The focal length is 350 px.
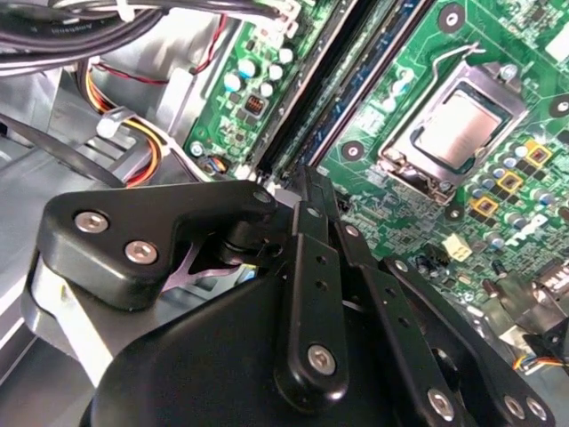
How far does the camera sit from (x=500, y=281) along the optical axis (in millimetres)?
233

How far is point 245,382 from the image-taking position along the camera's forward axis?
0.062 meters

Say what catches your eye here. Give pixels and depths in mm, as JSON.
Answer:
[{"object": "processor socket", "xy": [453, 133], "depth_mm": 180}]

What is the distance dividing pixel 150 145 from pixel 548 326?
24.8cm

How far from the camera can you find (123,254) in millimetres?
71

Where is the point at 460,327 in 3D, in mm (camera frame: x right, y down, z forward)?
(51, 34, 102)

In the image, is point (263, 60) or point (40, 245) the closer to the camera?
point (40, 245)

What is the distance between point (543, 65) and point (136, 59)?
0.204m

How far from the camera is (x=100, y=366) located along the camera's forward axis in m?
0.066

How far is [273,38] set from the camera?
5.65 inches

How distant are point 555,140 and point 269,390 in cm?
20.4

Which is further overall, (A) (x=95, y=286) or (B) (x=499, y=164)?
(B) (x=499, y=164)

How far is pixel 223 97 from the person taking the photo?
0.181m

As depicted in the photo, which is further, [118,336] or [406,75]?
[406,75]

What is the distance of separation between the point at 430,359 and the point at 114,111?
160 millimetres

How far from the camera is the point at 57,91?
140 mm

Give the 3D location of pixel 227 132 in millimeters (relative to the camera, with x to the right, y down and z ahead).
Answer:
(-30, -42, 190)

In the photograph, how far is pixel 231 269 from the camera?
113 millimetres
